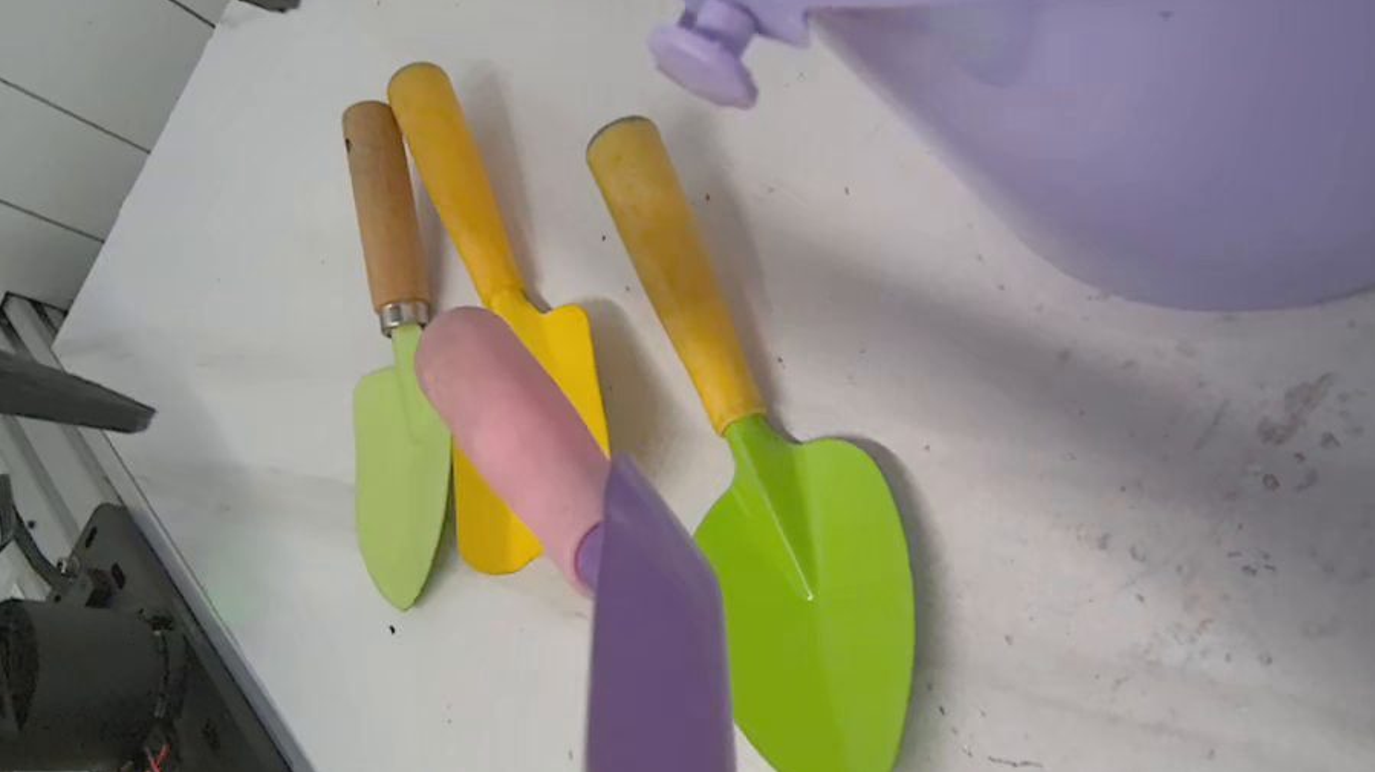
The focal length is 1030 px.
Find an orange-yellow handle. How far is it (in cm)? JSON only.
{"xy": [646, 197], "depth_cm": 33.4}
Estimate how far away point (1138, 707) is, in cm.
24.9
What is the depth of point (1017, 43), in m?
0.135
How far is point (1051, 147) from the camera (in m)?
0.169
